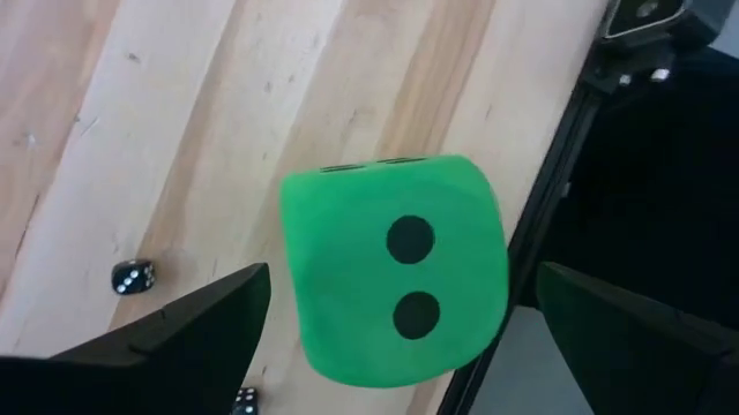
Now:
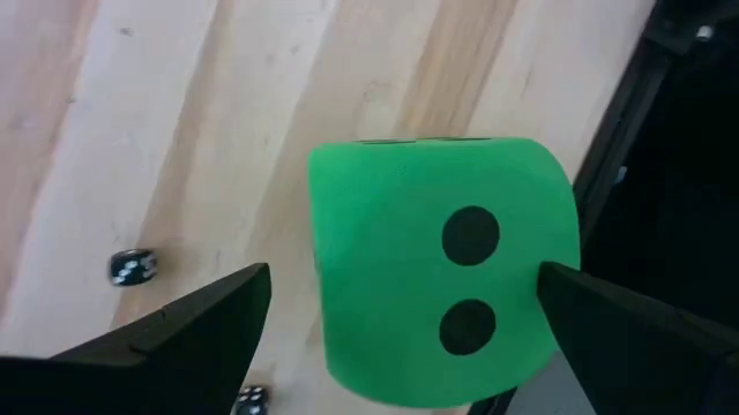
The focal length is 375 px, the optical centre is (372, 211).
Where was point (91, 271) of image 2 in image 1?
[91, 281]
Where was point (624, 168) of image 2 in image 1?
[568, 184]
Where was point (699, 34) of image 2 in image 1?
[621, 80]
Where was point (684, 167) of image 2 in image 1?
[614, 184]
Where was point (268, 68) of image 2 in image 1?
[266, 94]
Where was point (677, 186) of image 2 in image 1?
[610, 200]
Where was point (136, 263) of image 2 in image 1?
[139, 272]
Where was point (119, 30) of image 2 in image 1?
[128, 55]
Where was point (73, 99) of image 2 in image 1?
[79, 118]
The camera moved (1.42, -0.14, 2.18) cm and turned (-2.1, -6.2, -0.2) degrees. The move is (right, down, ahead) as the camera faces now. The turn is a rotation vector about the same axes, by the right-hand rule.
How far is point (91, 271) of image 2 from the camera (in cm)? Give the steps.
Same point in image 1: (91, 281)
Lens distortion: small
Corrected for the turn = (91, 281) rotated by (2.1, 6.2, 0.2) degrees = (151, 262)
Disparity in x = 151 − 91 = 60 px
Pixels from centre = 151 − 372 = -221 px
Depth = (focal length × move right − pixels from centre × move ahead) / disparity = (375 × 1.42 − (-221) × 2.18) / 60 = (532.5 − (-481.78)) / 60 = 1014.28 / 60 = 16.9 cm
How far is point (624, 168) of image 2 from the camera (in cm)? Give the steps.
Same point in image 1: (568, 184)
Lens distortion: small
Corrected for the turn = (568, 184) rotated by (2.1, 6.2, 0.2) degrees = (624, 169)
Disparity in y = 169 − 168 = 1 px, too small to triangulate
Depth ≈ 19.2 cm
